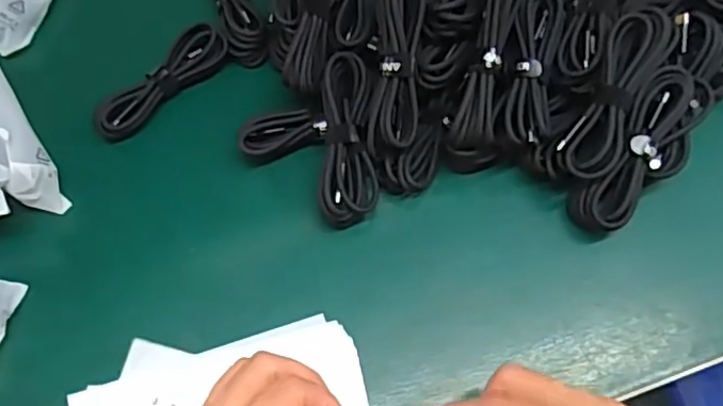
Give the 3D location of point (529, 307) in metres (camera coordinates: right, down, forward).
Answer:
(0.101, 0.064, 0.401)

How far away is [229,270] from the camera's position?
406mm

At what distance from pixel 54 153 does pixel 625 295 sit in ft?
1.28

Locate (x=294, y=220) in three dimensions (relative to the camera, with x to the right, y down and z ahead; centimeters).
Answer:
(-4.6, 1.2, 42.4)

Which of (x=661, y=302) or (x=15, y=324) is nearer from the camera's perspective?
(x=15, y=324)

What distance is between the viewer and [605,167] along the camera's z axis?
0.40 meters

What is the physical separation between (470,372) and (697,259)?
0.562 feet

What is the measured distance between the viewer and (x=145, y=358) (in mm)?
370

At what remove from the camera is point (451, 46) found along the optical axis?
1.404ft

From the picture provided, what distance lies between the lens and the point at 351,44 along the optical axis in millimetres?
428

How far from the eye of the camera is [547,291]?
407 millimetres

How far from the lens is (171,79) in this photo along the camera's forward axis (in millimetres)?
442

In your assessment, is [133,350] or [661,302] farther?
[661,302]

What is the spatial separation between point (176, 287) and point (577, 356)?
24.8cm

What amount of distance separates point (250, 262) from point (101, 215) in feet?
0.36

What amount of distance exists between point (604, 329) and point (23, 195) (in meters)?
0.37

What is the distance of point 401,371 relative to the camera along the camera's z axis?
0.38 m

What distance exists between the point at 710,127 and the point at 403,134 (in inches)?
8.45

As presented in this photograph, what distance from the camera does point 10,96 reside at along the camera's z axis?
429mm

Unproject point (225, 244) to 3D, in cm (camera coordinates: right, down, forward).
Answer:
(-9.1, 2.8, 41.5)
